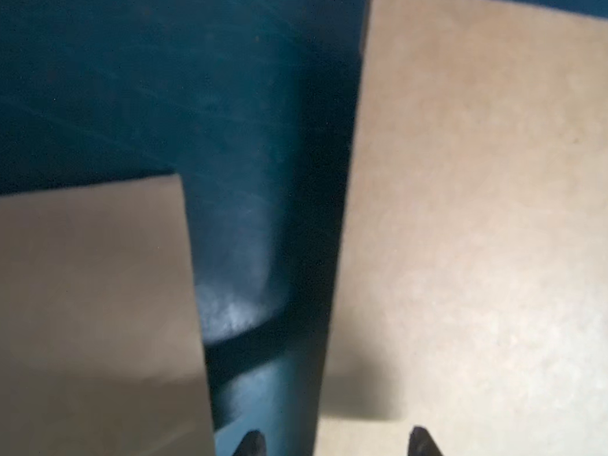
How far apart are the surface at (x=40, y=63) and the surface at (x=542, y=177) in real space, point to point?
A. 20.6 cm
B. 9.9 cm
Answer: B
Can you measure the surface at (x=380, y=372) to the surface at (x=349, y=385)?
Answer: 0.8 cm
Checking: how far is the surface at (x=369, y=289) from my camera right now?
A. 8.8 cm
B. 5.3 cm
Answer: A
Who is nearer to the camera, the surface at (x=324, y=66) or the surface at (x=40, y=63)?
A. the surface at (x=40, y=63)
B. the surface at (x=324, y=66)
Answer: A
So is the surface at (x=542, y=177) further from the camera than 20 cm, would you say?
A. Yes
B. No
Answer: B
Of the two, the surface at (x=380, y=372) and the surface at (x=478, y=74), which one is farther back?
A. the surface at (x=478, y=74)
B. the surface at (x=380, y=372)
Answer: B
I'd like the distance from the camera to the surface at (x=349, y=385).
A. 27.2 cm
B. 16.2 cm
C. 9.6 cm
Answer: C
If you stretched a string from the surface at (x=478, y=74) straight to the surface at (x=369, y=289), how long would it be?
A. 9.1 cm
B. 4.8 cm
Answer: B
